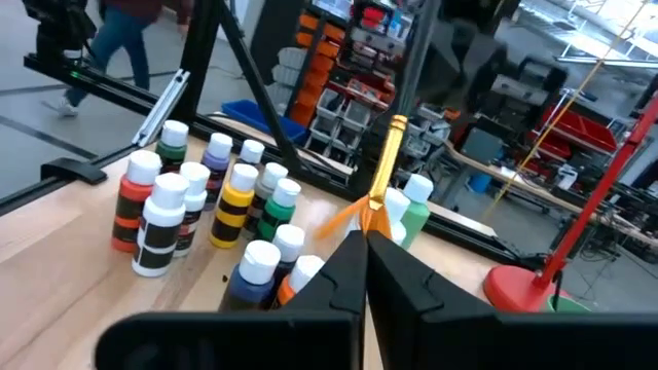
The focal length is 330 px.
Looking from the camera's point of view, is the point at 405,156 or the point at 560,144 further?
the point at 560,144

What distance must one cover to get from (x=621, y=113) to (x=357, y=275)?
5735 mm

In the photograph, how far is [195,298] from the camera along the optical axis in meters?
0.312

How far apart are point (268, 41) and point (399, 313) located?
143.36 inches

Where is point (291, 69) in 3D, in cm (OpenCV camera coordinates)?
(-29.0, -88.6, 250.2)

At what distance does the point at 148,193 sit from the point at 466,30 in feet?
1.000

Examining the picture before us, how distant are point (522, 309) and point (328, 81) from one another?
81.52 inches

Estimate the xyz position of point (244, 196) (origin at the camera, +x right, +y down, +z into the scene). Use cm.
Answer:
(-9.3, 1.0, 36.0)

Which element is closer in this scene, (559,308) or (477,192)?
(559,308)

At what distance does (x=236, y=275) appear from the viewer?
25.6cm

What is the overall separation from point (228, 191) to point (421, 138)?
76.38 inches

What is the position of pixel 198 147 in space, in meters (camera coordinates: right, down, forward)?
(-0.230, -0.070, 0.584)

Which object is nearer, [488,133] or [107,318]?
[107,318]

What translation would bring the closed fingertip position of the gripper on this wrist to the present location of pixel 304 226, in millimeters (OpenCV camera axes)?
(-48, 40, 392)

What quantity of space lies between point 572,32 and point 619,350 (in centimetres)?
518.0

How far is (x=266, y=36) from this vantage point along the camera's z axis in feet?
10.973

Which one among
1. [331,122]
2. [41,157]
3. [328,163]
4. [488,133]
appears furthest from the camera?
[331,122]

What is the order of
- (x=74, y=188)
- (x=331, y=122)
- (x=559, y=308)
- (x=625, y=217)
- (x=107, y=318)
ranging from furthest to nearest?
(x=625, y=217) → (x=331, y=122) → (x=74, y=188) → (x=559, y=308) → (x=107, y=318)

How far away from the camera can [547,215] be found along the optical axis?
483.8cm

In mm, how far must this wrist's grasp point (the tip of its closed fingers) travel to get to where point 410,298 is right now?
47

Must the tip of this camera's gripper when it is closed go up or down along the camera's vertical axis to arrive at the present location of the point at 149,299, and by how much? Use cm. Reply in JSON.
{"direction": "down", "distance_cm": 8.0}

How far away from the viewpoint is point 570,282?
3.001m

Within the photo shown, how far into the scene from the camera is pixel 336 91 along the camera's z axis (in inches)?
88.59

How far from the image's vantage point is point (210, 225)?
412 mm

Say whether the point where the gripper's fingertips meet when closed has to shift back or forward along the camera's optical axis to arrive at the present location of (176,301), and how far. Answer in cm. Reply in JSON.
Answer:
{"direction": "forward", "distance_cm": 19.3}

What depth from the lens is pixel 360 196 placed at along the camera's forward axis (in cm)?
63.2

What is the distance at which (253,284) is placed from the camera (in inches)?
10.03
